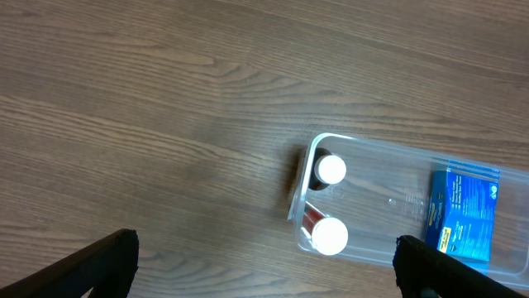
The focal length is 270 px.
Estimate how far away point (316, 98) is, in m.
0.399
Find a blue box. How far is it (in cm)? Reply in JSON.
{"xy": [459, 228], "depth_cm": 36.2}
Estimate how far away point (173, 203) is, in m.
0.372
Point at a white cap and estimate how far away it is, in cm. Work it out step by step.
Pixel: (329, 230)
Edge pixels: (329, 218), (329, 255)
Size in the image = 255 − 218 = 37 px
Real size ≈ 3.4 cm
Distance = focal length × real size / size in the image = 270 × 3.4 / 37 = 24.8 cm
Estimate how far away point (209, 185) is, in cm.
37.8
